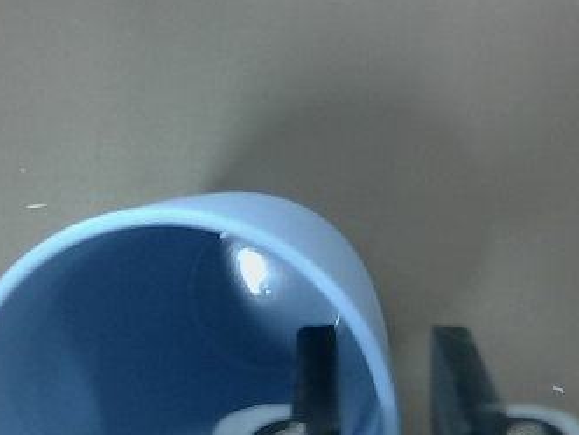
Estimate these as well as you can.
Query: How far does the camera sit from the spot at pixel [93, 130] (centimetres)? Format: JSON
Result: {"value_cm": 24.6}
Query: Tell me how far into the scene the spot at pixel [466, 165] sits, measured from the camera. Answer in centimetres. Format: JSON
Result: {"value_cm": 23.2}
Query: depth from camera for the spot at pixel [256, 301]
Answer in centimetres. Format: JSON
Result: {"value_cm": 24.5}
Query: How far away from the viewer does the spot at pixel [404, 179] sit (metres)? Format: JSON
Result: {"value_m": 0.235}
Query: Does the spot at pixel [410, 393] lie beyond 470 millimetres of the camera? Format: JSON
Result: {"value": false}
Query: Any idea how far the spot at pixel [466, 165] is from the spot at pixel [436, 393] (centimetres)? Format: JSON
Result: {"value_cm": 9.7}
